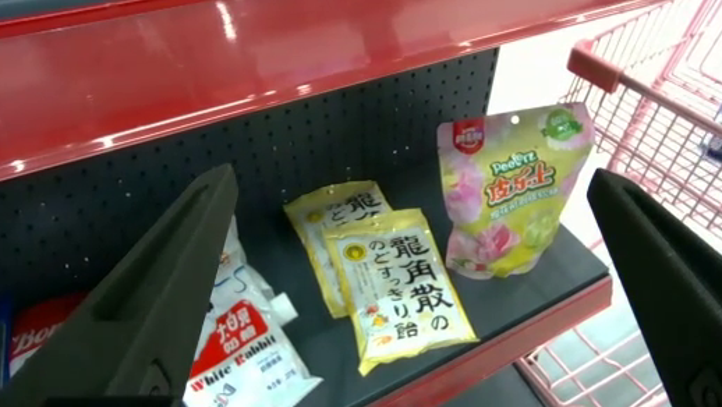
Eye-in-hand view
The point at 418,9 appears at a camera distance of 0.165 metres.
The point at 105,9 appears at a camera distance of 0.133 metres.
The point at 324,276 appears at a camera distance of 0.549 metres.
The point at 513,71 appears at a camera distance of 0.670 metres.
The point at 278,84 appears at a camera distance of 0.155 metres.
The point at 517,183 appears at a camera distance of 0.483 metres.
